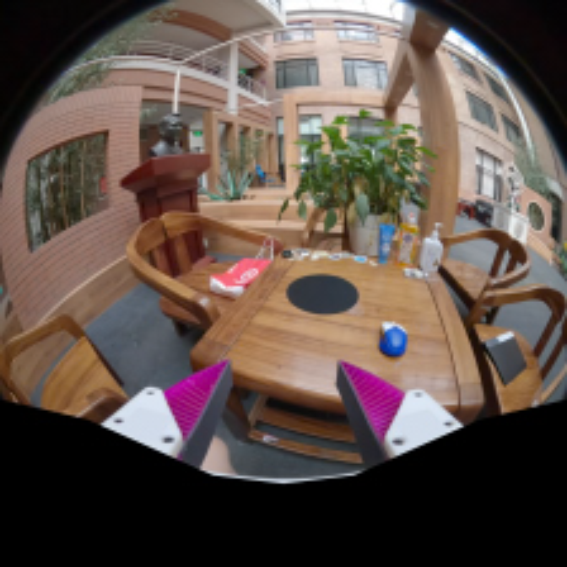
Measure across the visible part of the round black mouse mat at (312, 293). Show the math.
Physical span ≈ 21.6 cm
Endpoints: (287, 293), (358, 293)
Span in the image = 358 - 287 = 71 px
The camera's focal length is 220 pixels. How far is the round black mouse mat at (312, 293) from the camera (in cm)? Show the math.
Depth = focal length * physical span / span in the image = 220 * 21.6 / 71 = 66.9 cm
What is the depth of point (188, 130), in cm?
551.1
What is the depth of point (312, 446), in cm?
62.2
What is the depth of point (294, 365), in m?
0.43
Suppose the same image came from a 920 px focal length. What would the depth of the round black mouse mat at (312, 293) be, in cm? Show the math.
Depth = focal length * physical span / span in the image = 920 * 21.6 / 71 = 279.9 cm
